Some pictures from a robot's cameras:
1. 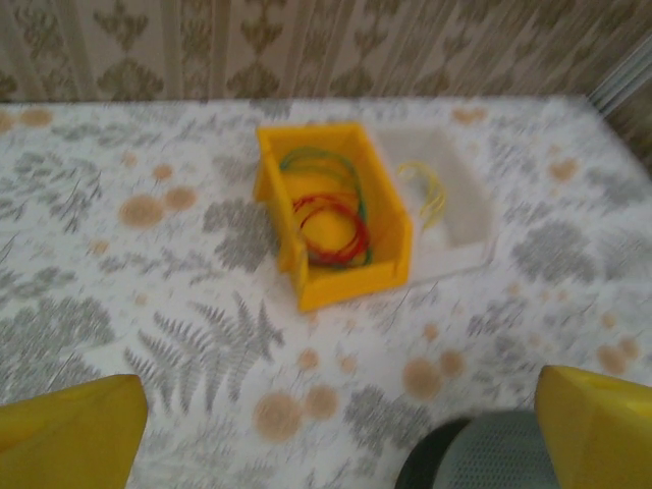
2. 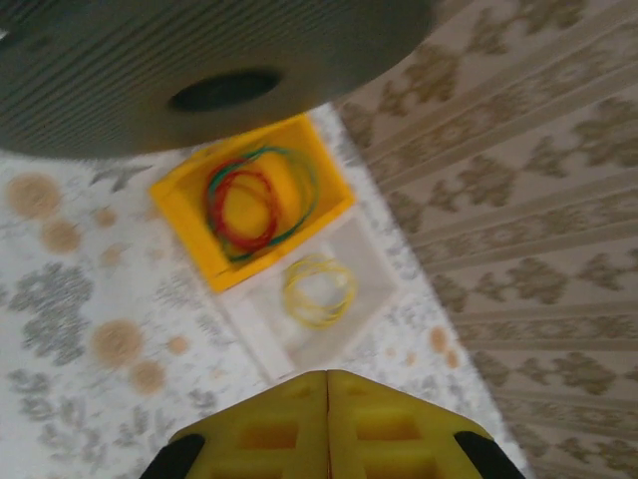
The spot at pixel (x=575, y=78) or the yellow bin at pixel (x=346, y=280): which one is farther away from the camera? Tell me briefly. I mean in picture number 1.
I'd go with the spot at pixel (x=575, y=78).
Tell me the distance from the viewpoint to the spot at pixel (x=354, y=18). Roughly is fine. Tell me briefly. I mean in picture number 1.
Roughly 18 inches.
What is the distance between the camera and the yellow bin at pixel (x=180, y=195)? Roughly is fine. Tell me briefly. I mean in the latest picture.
The yellow bin at pixel (x=180, y=195) sits about 14 inches away.
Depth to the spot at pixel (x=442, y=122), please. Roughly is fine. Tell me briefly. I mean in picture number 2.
About 18 inches.
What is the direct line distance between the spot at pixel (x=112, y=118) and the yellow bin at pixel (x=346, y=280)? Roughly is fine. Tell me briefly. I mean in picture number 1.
It's about 13 inches.
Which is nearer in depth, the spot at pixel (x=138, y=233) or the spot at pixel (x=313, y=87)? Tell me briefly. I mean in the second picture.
Looks like the spot at pixel (x=313, y=87).
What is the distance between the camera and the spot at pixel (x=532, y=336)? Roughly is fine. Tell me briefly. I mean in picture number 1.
It's about 18 inches away.
